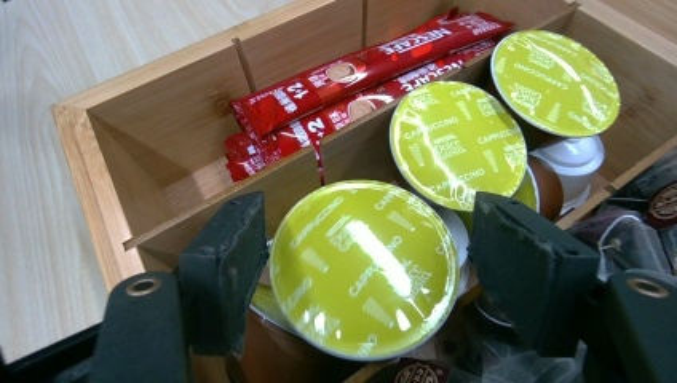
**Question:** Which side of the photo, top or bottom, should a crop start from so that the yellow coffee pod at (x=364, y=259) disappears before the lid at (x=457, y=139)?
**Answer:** Bottom

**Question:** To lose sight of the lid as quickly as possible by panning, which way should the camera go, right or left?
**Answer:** Left

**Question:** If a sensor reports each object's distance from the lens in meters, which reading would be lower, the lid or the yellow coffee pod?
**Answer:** The yellow coffee pod

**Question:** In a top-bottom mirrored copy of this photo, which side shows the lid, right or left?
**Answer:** Right

